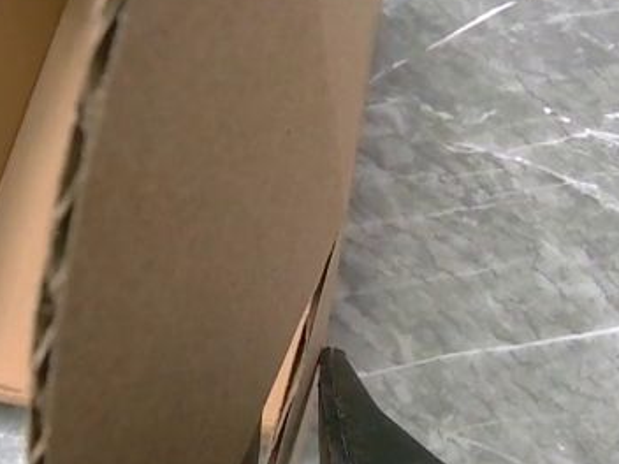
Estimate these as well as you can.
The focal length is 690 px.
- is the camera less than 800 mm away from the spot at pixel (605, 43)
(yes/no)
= yes
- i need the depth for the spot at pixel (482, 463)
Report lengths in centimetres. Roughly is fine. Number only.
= 30
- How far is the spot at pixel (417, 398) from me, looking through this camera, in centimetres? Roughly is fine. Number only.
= 31
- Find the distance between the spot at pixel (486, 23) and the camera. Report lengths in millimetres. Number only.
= 404
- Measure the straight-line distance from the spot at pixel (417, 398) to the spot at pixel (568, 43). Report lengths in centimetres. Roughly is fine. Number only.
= 22
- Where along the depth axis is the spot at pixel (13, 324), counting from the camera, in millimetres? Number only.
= 329
